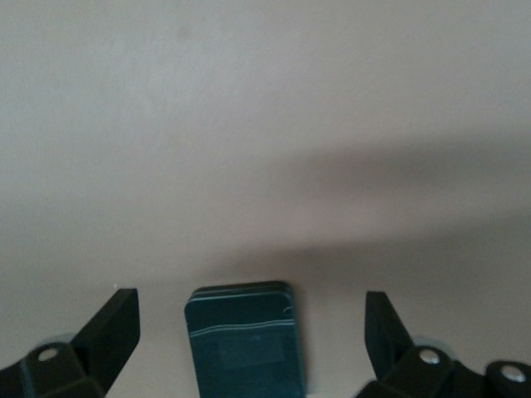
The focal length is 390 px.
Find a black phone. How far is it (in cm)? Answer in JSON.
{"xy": [244, 332], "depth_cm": 24.8}
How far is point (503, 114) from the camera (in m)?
0.233
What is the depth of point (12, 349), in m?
0.280
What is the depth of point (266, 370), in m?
0.251
